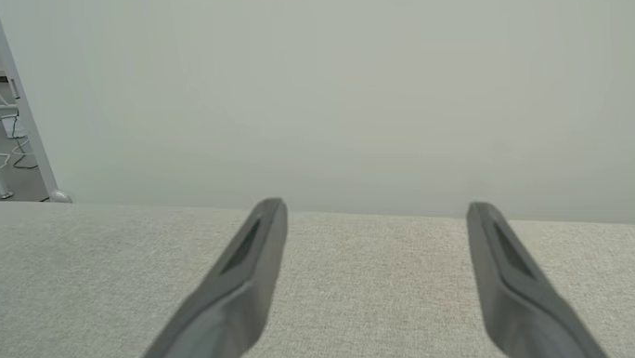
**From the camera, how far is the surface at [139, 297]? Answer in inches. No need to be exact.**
15 inches

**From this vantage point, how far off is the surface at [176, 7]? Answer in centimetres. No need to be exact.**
68 centimetres

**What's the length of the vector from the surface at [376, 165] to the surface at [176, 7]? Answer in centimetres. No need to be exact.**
37 centimetres

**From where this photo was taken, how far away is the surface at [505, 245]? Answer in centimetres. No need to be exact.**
9 centimetres

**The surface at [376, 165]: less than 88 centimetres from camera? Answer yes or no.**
yes

